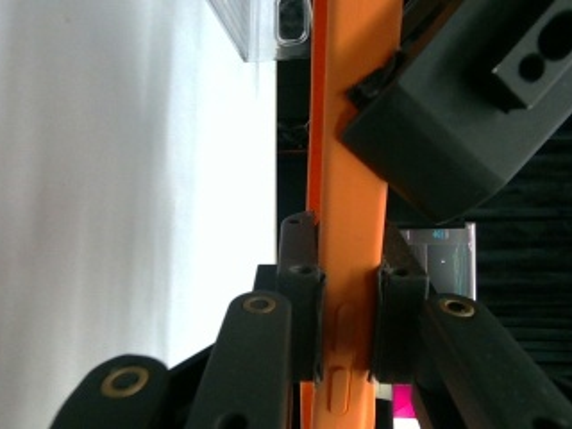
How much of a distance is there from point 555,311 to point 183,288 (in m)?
1.90

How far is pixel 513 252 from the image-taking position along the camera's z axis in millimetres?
1678

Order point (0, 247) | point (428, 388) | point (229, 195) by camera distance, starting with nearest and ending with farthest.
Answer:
point (428, 388) → point (0, 247) → point (229, 195)

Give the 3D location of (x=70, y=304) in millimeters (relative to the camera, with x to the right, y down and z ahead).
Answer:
(-81, 34, 148)

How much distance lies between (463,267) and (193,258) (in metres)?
1.42

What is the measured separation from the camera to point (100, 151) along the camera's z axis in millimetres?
167

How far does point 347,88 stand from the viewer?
0.07 m

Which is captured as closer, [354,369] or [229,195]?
[354,369]

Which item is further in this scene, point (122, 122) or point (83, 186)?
point (122, 122)

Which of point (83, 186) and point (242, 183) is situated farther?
point (242, 183)

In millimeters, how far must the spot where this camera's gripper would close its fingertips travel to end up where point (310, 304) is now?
40

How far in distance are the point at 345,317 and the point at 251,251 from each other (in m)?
0.29

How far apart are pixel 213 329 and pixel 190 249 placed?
0.07 meters

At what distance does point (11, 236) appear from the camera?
125 mm

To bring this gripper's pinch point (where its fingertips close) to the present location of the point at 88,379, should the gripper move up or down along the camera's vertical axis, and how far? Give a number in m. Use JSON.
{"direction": "down", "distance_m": 0.017}

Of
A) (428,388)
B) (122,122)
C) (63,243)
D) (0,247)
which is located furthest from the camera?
(122,122)

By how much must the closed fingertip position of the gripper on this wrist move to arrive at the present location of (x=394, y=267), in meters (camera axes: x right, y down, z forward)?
(0.009, 0.004, -0.037)

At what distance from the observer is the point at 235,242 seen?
0.32 m

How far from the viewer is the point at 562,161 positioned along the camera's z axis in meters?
1.63

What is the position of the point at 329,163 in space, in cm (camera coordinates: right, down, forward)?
(0.8, -0.9, 7.0)

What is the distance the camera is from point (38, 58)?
136mm

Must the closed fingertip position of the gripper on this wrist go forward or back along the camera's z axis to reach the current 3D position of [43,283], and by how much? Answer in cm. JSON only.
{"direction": "forward", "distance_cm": 2.4}

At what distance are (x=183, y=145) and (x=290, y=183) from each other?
4.720ft

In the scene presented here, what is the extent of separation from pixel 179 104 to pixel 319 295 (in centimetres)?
19.5

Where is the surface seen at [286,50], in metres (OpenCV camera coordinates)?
(0.001, -0.154, 0.364)

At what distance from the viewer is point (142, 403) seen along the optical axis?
5.1 cm

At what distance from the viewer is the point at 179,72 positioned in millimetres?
237
